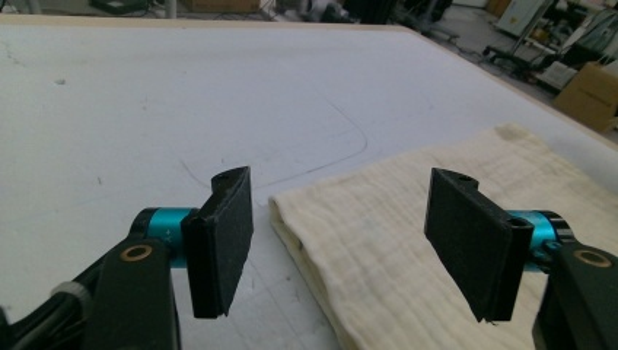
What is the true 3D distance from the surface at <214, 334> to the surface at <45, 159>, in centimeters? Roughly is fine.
Roughly 13 cm in a straight line.

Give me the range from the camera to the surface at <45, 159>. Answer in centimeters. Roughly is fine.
Somewhere near 17 cm.

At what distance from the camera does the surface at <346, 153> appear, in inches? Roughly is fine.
Around 9 in.

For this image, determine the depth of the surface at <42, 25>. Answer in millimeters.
About 261 mm from the camera.

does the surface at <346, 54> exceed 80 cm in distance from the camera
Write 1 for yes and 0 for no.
0

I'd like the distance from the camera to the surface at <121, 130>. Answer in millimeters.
Around 195 mm.

